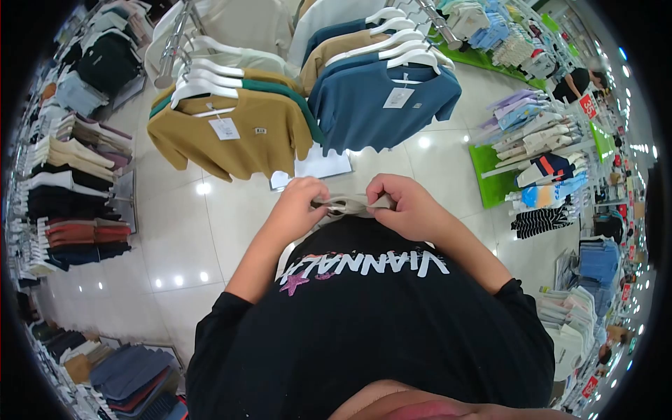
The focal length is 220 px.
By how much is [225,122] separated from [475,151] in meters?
2.011

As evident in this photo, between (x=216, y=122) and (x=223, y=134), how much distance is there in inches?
2.82

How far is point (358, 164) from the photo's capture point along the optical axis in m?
1.638

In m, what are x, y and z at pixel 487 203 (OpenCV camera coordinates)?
(1.515, -0.122, 1.726)

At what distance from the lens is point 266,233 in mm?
357

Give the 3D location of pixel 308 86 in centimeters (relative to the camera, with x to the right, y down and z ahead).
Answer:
(-8.8, -45.4, 65.5)

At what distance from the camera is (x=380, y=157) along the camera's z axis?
1.655 meters

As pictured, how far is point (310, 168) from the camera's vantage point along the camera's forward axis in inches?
59.91

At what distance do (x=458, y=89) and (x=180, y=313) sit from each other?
2.306 metres

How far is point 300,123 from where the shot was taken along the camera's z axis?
572 mm

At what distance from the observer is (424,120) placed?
770mm

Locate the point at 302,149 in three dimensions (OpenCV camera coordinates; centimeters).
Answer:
(-10.2, -22.3, 69.8)

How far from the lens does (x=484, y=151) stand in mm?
1551

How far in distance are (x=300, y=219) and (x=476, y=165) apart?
2.077 meters

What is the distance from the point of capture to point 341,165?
61.59 inches

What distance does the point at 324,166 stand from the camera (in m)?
1.539

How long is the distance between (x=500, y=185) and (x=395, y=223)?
2.194 meters
